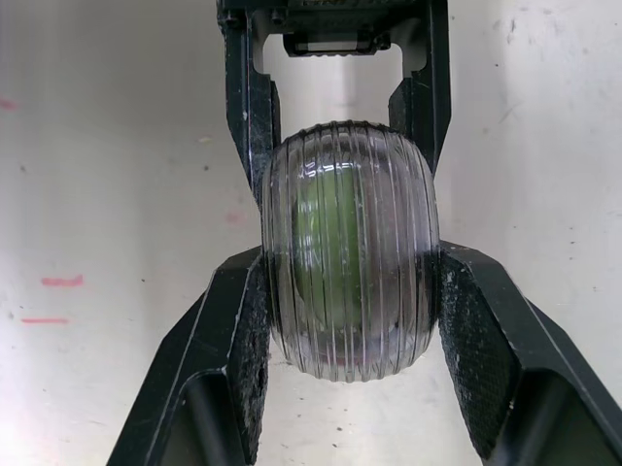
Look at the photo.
Seen from the camera, the point at (x=244, y=318) lies at a depth of 70mm.
Along the camera's viewing axis, the lid dome located at (x=348, y=282) is 84mm out.
Looking through the camera, the point at (x=329, y=189) is about 85mm away.
